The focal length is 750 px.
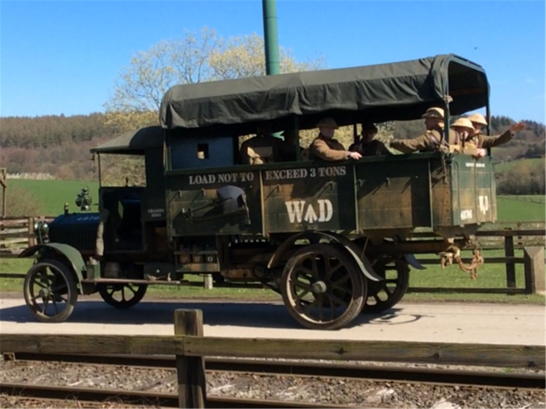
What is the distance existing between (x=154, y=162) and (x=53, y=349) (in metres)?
5.35

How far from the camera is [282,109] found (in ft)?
33.2

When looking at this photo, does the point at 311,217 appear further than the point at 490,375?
Yes

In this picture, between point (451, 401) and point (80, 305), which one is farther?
point (80, 305)

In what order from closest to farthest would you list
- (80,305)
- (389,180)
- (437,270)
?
(389,180) < (80,305) < (437,270)

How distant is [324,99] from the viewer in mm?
9977

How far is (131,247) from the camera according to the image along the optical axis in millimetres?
11984

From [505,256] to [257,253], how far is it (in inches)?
203

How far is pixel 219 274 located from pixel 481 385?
16.9 feet

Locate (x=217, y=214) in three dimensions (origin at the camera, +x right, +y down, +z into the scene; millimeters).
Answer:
(-783, 137, 10547)

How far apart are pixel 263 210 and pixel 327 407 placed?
4.33 m

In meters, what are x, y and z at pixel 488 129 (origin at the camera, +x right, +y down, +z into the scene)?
(3.11, -1.08, 10.88)

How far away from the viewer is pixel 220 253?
1086cm

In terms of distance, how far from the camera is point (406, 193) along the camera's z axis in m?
9.56

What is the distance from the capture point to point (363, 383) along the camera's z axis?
23.9 feet

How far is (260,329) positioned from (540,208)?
111 feet

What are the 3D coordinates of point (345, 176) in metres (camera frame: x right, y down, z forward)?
(0.94, -0.37, 9.85)

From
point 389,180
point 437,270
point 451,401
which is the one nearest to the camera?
point 451,401

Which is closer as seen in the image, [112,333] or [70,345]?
[70,345]

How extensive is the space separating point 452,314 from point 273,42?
5726mm

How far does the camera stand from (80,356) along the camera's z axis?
900 cm

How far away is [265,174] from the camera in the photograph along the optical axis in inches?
404

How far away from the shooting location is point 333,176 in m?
9.93
